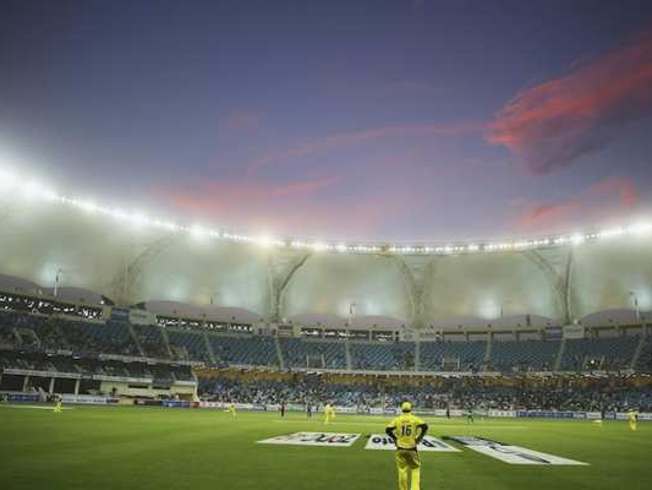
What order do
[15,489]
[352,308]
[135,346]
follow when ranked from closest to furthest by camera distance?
[15,489], [135,346], [352,308]

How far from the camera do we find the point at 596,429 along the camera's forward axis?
3521 centimetres

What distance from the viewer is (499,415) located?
194 feet

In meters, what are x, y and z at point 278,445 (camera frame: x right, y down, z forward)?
(-1.85, 7.84, 18.71)

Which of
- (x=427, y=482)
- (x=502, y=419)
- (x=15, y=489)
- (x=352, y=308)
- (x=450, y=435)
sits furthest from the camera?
(x=352, y=308)

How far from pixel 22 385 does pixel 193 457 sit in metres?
53.7

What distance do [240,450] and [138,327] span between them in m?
56.1

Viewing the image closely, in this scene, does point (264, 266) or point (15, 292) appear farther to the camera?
point (264, 266)

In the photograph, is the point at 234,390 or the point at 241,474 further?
the point at 234,390

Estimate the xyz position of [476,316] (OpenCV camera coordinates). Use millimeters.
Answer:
(24394, 11613, 76058)

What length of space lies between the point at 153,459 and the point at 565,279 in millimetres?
65531

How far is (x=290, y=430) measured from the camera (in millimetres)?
27091

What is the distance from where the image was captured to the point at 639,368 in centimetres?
5859

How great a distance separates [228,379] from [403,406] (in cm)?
6542

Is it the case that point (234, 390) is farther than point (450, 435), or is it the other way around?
point (234, 390)

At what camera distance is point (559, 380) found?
65.2m

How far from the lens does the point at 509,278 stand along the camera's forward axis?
71728mm

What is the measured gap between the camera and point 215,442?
1943cm

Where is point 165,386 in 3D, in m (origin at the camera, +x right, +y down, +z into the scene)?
(-21.17, 18.76, 63.88)

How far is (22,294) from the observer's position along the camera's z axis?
5932cm

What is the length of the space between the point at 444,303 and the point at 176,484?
70.7 meters

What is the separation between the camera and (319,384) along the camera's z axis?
7114cm

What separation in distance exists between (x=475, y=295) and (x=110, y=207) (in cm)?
5370
